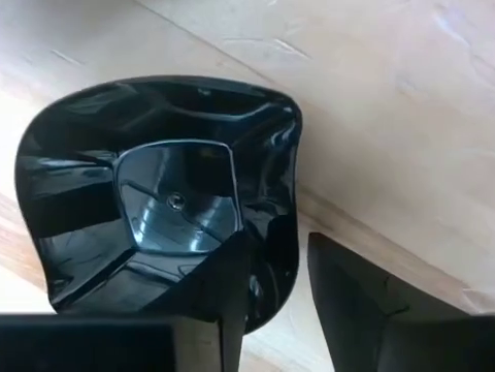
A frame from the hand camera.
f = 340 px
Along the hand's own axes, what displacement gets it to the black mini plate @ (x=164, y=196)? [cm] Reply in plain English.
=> Using the gripper's own axes, the move from the fingertips to the black mini plate @ (x=164, y=196) is 3.7 centimetres left, 1.5 centimetres up and 0.4 centimetres forward.
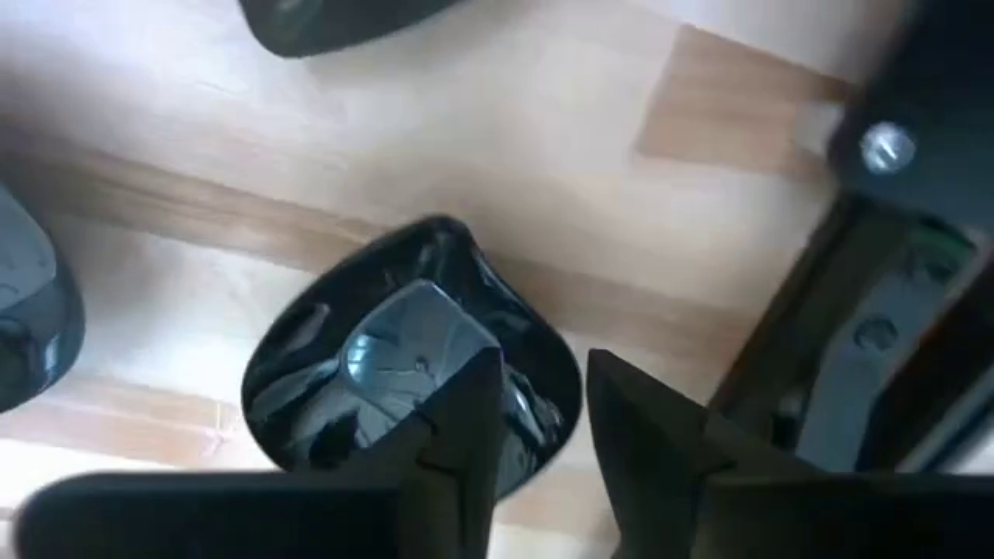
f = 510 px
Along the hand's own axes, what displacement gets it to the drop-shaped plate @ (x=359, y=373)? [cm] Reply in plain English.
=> Using the gripper's own axes, the move from the fingertips to the drop-shaped plate @ (x=359, y=373) is 4.4 centimetres left, 0.9 centimetres down and 1.3 centimetres forward.
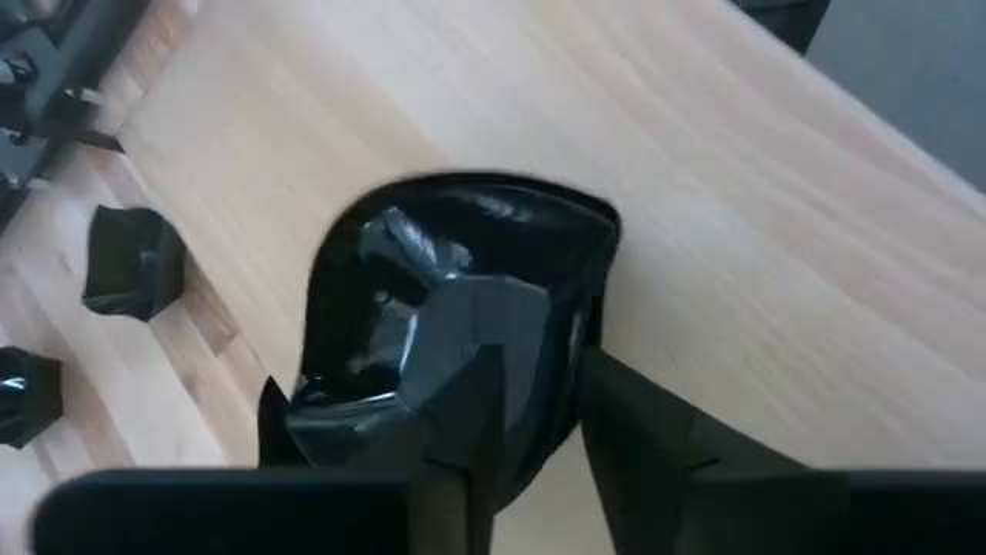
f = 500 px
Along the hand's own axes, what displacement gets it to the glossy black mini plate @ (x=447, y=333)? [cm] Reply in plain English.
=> Using the gripper's own axes, the move from the fingertips to the glossy black mini plate @ (x=447, y=333) is 2.2 centimetres left, 0.2 centimetres up and 1.0 centimetres forward.
